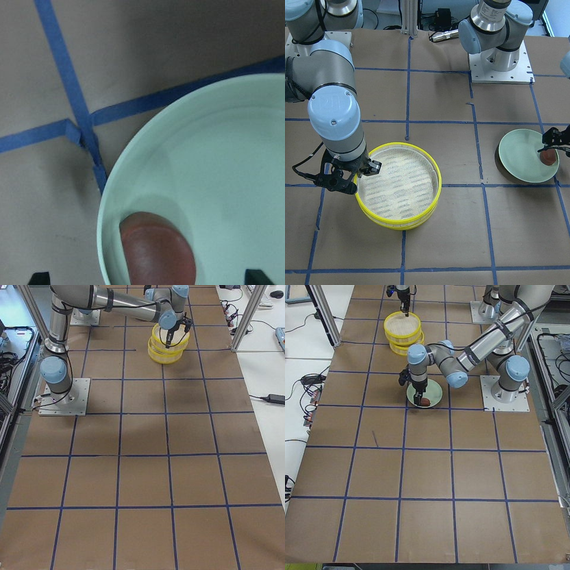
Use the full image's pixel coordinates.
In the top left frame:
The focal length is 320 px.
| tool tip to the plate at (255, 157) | 10.9 centimeters |
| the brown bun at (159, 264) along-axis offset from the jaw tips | 2.1 centimeters |
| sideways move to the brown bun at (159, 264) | right 1.0 centimeters |
